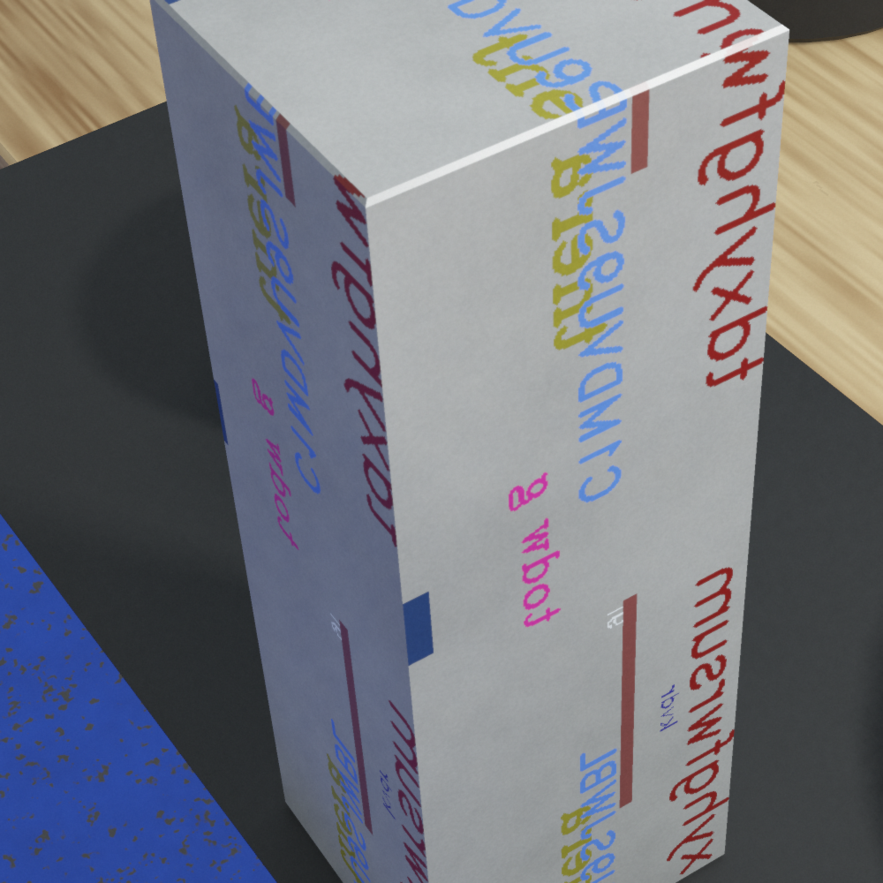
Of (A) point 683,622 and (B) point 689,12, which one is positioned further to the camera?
(A) point 683,622

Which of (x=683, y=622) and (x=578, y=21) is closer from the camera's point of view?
(x=578, y=21)

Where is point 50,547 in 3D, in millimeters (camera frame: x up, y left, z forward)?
(-27, 101, 536)

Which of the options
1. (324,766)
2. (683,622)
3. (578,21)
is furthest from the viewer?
(324,766)

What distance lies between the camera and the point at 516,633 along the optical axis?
1.194 feet

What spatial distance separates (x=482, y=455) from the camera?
0.33 meters

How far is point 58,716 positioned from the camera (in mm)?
1684

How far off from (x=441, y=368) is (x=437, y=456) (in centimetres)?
1.8

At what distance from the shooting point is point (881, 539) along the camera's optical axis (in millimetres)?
524

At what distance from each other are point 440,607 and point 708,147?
89mm

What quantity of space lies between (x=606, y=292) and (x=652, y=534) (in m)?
0.06

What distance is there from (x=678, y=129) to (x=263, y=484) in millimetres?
114

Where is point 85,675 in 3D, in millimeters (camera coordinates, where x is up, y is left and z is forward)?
(-193, 294, 1714)

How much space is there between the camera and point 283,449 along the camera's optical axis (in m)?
0.36

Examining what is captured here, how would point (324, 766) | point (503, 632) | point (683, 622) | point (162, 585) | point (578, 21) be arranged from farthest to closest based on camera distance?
point (162, 585)
point (324, 766)
point (683, 622)
point (503, 632)
point (578, 21)

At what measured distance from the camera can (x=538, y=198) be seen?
30.2 centimetres

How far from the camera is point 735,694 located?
419 mm

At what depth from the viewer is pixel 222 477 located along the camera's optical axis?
0.55 meters

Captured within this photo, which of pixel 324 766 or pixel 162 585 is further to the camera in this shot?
pixel 162 585

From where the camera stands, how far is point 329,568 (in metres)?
0.37

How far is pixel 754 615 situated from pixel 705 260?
193 mm

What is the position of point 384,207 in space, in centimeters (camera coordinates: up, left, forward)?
(3.2, 0.8, 28.6)

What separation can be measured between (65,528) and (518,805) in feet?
0.61
